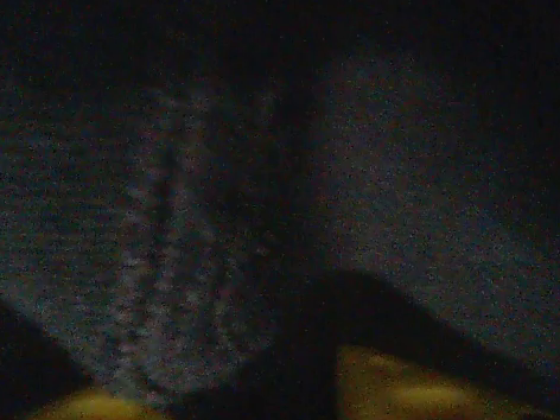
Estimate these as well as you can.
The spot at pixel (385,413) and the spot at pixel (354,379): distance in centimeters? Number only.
0.9
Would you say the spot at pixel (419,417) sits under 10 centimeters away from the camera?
Yes
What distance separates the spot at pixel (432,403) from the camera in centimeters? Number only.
7.2
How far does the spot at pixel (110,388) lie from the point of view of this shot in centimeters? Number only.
7.4
